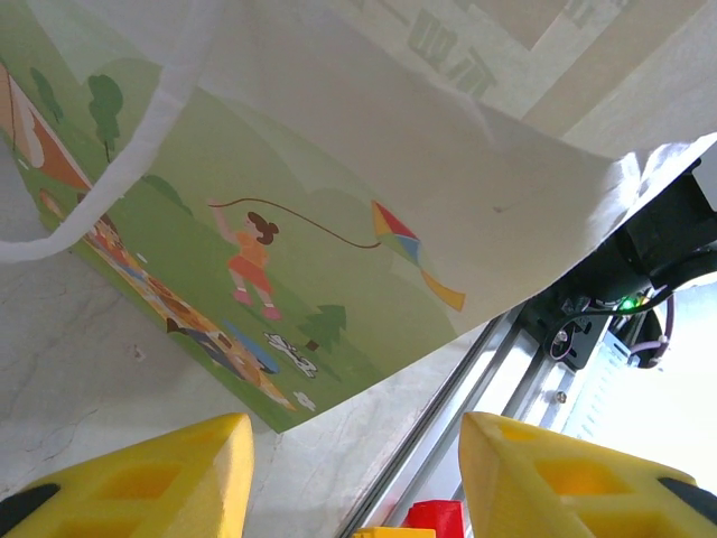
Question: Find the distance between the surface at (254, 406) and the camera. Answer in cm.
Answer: 27.1cm or so.

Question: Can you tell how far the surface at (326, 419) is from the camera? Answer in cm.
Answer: Roughly 29.3cm.

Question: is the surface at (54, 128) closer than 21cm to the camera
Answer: Yes.

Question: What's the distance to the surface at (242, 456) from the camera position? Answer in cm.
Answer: Estimated at 8.6cm.

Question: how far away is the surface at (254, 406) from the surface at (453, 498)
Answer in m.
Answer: Looks like 0.151m.

